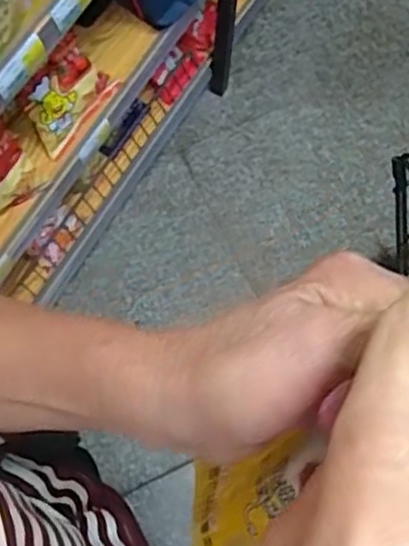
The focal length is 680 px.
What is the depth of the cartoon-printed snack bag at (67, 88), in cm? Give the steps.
Endpoints: (107, 74), (43, 149)
Real size ~ 14.8 cm
Apparent size = sqrt((107 - 43)**2 + (149 - 74)**2) = 99 px
Depth = focal length * real size / apparent size = 680 * 14.8 / 99 = 101.7 cm
